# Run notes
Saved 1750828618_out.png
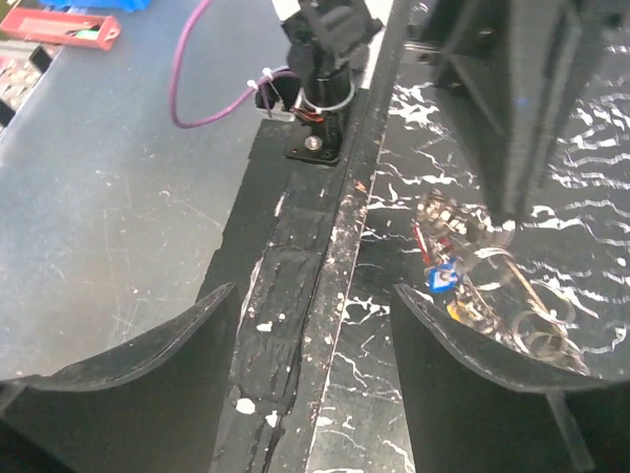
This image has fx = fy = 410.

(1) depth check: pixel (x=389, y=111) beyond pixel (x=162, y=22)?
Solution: no
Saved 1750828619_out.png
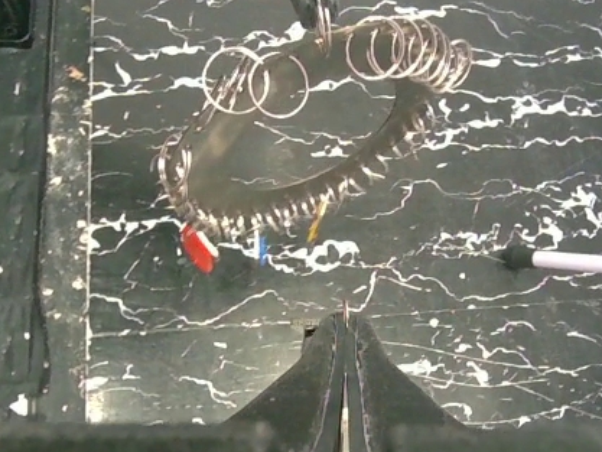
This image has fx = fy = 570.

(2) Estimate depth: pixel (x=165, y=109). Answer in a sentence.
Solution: The depth is 480 mm.
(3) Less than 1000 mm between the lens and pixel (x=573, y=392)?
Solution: yes
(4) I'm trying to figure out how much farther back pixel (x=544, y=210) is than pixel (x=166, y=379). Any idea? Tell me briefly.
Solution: By about 96 mm.
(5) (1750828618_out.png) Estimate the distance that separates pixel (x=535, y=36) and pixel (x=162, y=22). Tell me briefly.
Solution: Estimated: 658 mm.
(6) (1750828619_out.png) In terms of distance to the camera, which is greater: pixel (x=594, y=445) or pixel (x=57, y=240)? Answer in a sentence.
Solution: I think pixel (x=57, y=240).
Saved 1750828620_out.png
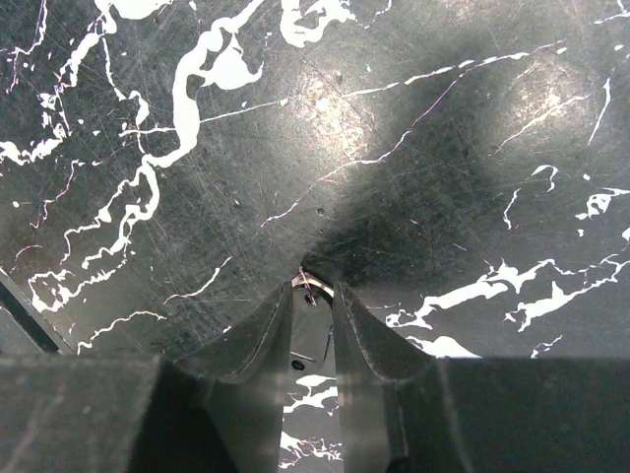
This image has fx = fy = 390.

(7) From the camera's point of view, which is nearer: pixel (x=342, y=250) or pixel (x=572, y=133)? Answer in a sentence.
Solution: Pixel (x=572, y=133) is closer.
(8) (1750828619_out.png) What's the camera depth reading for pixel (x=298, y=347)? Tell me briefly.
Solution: Depth: 421 mm.
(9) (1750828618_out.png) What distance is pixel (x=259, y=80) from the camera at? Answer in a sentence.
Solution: Its depth is about 567 mm.
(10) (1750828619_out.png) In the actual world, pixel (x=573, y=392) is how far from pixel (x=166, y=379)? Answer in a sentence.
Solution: I'd say 318 mm.
